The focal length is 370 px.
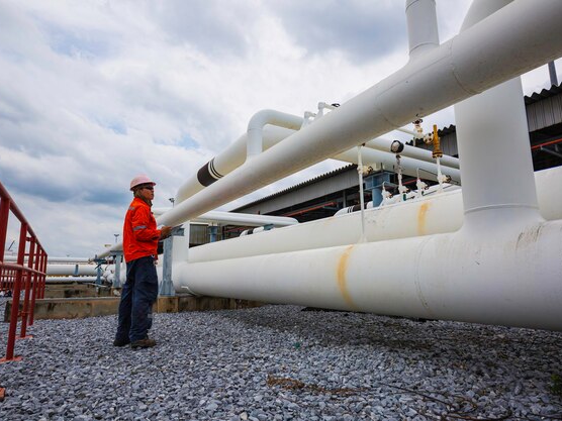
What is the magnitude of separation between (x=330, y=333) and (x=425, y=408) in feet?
5.19

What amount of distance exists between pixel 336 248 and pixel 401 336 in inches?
37.1

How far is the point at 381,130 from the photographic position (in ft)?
5.80

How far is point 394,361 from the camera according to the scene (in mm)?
2123

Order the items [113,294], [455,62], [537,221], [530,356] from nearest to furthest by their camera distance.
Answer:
[455,62]
[537,221]
[530,356]
[113,294]

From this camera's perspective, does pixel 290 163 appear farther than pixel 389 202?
No

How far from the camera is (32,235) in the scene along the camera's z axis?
3128 millimetres

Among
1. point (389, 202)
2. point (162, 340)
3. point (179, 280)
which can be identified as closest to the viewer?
point (162, 340)

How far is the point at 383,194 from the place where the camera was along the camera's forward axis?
3.59 metres

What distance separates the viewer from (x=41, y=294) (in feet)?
19.6

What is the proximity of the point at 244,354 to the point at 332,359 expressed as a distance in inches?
22.0

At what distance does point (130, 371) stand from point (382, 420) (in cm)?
138

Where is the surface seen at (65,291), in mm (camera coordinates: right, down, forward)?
(-4763, 1781, 7930)

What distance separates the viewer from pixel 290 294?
286cm

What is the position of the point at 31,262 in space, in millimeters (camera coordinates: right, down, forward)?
(-2222, 467, 3194)

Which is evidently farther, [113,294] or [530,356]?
[113,294]

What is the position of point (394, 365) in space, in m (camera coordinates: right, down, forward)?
(0.63, 0.86, 2.05)

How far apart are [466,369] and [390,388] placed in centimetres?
51

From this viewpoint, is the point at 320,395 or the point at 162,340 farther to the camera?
the point at 162,340

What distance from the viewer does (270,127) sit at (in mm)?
3557

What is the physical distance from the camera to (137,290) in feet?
9.10

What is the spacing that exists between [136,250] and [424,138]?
2457 mm

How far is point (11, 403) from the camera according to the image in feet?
4.94
